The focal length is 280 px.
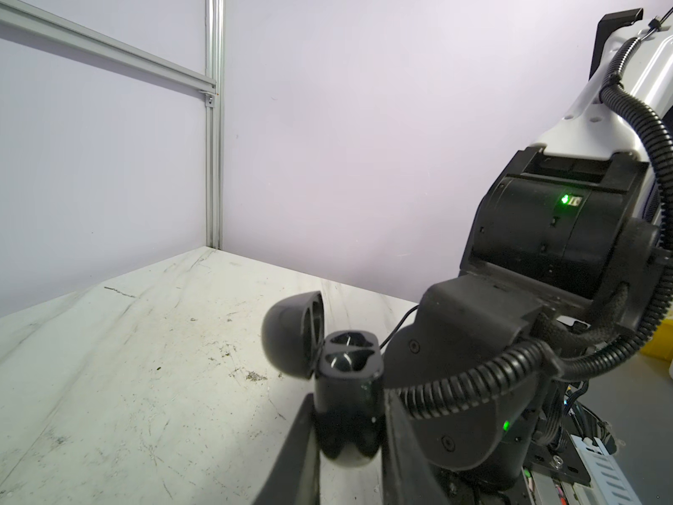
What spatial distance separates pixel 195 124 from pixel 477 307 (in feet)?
2.62

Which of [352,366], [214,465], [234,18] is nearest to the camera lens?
[352,366]

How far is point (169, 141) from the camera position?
0.67 m

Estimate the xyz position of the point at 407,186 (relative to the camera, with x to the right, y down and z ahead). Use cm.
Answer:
(17.1, -14.9, 67.2)

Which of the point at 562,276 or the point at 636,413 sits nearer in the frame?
the point at 562,276

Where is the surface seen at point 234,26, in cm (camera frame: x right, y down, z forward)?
(-24.5, -51.1, 69.6)

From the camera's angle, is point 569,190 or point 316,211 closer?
point 569,190

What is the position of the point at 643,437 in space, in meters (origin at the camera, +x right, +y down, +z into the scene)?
(0.421, 0.237, 0.368)

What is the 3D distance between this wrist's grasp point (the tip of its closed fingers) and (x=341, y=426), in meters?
0.02

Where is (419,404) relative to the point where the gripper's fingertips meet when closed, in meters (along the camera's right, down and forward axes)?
(0.026, 0.003, 0.009)

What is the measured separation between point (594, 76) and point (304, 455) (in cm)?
29.2

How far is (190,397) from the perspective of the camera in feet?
1.16

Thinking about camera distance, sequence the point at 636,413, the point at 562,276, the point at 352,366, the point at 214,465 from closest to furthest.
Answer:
the point at 352,366
the point at 562,276
the point at 214,465
the point at 636,413

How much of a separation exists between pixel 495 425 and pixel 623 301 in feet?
0.29

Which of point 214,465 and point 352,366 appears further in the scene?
point 214,465

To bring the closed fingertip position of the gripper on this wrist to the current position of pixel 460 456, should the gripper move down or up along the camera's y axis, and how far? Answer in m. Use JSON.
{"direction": "down", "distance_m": 0.028}

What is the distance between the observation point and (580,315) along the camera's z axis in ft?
0.46

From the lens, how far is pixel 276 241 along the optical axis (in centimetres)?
81.5

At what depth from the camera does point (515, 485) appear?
182 mm

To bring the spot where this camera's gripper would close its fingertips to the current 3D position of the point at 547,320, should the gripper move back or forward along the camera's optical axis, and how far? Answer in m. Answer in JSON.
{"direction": "forward", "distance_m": 0.033}

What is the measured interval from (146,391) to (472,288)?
0.39 m

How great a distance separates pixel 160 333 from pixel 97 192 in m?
0.30

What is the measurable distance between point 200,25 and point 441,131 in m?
0.60

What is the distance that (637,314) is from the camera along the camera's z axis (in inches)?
4.91

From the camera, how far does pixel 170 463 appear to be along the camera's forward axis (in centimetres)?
28.2

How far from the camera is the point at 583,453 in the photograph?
0.33 metres

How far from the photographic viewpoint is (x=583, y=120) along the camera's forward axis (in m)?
0.18
